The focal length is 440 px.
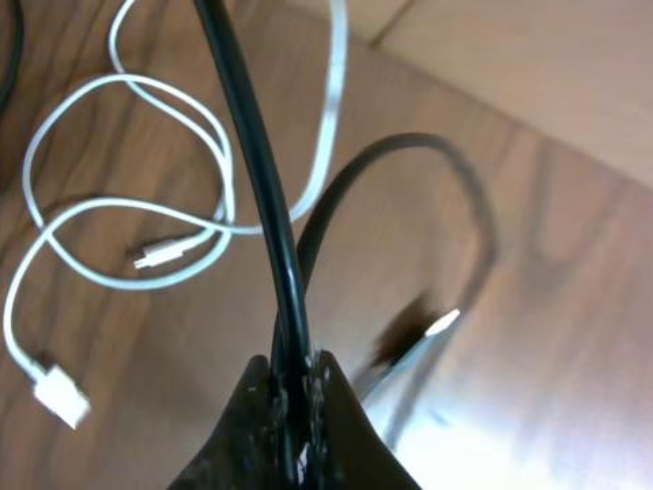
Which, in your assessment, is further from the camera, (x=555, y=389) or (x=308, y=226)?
(x=555, y=389)

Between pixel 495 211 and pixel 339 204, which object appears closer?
pixel 339 204

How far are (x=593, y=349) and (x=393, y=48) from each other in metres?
0.219

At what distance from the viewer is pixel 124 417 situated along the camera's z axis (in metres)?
0.208

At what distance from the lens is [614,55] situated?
211 millimetres

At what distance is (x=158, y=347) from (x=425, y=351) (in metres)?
0.146

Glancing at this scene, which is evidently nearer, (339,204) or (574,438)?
(339,204)

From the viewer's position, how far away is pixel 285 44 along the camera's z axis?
245 millimetres

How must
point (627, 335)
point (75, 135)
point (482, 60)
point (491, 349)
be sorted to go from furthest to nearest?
point (627, 335)
point (491, 349)
point (482, 60)
point (75, 135)

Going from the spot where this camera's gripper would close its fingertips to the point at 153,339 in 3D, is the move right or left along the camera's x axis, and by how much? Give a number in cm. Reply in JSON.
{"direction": "left", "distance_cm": 7.7}

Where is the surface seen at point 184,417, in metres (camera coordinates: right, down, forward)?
(-0.072, 0.087, 0.217)

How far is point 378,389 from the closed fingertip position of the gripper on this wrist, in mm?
163

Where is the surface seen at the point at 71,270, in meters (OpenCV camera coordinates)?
(-0.126, 0.012, 0.206)

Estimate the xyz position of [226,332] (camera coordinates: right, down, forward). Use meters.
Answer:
(-0.052, 0.046, 0.225)

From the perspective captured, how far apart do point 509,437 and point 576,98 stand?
0.192 m

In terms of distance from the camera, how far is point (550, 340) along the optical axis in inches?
11.04

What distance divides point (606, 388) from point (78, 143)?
1.107ft

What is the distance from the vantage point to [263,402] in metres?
0.075

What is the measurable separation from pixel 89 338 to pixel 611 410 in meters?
0.308

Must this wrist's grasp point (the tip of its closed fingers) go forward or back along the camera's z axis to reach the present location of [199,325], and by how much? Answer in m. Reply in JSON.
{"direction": "forward", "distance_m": 0.127}

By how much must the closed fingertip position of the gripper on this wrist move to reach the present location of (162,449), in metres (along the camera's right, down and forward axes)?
(-0.072, 0.068, 0.118)

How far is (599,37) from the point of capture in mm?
204

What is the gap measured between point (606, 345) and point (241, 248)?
0.235 meters

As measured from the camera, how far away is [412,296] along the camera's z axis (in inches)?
10.10

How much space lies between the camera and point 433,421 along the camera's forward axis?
25.4cm

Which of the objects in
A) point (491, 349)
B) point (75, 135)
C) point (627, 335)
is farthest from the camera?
point (627, 335)

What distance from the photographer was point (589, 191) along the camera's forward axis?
29.6cm
